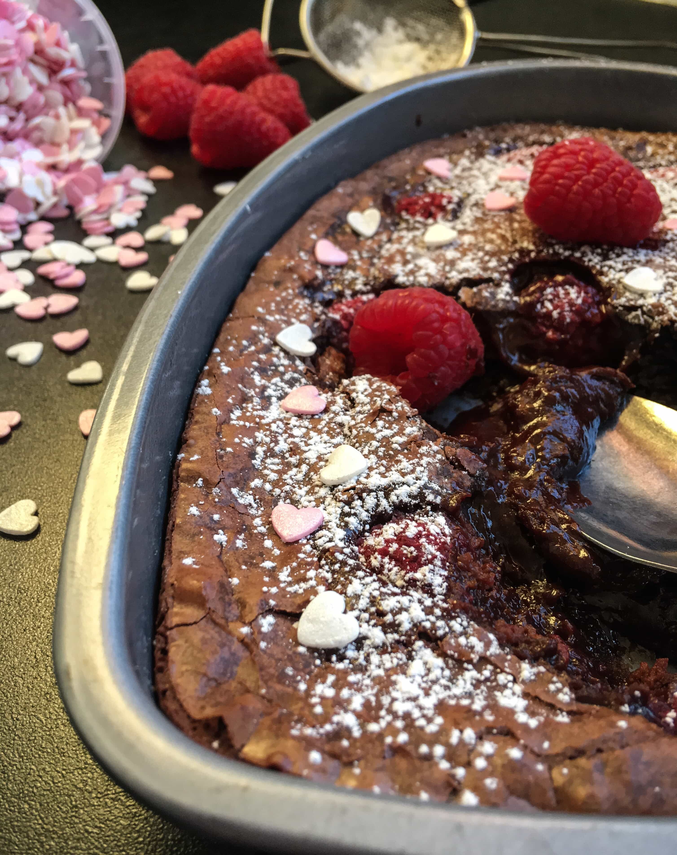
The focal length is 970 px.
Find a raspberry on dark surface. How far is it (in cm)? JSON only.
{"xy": [417, 344], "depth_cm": 15.8}
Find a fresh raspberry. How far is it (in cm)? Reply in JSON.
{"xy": [591, 195], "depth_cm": 17.0}
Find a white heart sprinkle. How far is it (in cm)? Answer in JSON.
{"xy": [327, 622], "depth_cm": 12.9}
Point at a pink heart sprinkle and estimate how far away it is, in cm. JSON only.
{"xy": [296, 522], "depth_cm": 14.0}
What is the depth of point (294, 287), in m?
0.175
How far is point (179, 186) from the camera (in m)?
0.225
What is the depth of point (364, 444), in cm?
15.0
